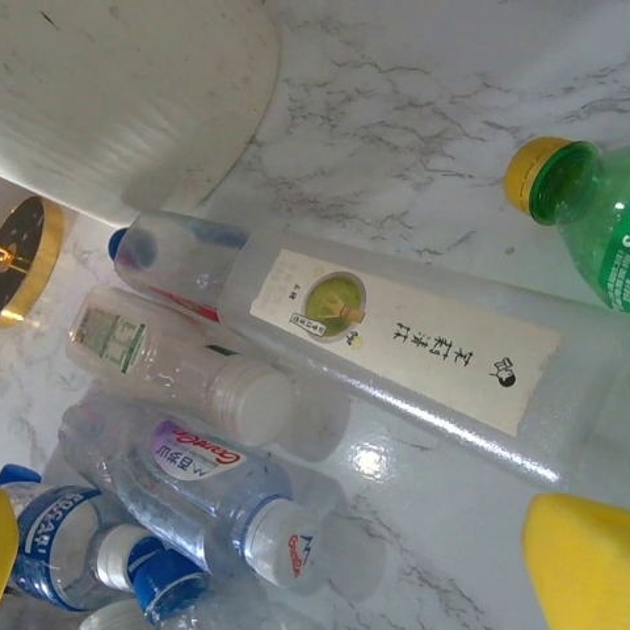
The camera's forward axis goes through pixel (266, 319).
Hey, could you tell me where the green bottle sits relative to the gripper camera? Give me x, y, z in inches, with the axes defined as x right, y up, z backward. 4.1, 1.4, -6.0
